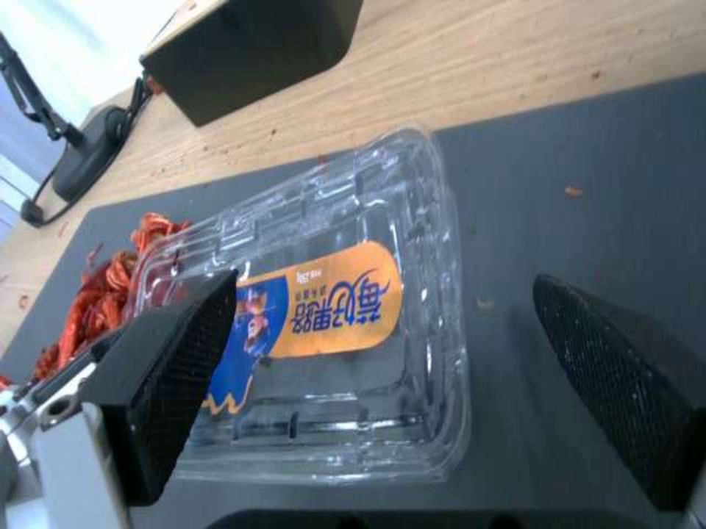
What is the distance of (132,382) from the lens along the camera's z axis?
0.07 m

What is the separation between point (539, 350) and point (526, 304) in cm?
1.7

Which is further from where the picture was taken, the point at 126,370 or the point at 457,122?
the point at 457,122

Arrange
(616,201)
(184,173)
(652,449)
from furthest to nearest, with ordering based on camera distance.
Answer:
(184,173), (616,201), (652,449)

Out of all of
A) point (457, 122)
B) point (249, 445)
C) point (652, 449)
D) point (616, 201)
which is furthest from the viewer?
point (457, 122)

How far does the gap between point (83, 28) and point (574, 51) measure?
73.5cm

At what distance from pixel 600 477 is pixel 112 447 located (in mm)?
145

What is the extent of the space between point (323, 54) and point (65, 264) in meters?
0.40

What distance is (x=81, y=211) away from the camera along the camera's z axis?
20.55 inches

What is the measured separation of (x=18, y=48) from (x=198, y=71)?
22.29 inches

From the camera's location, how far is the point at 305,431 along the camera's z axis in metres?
0.18

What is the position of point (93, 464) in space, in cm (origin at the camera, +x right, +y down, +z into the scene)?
(-4.6, 2.6, 6.3)

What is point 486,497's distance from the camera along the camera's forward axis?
0.14 meters

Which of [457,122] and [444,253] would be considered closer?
[444,253]

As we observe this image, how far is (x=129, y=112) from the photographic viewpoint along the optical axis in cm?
56.5

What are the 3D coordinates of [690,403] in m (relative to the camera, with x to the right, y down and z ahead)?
(0.062, 0.019, 0.066)

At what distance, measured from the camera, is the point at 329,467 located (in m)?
0.17

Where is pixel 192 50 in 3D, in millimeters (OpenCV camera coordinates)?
(-160, -161, 352)

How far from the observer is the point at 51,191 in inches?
25.19

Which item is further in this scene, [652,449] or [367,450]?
[367,450]

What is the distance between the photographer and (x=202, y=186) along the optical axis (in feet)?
1.18

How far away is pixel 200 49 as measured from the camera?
0.35 meters

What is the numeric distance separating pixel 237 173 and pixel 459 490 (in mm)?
285
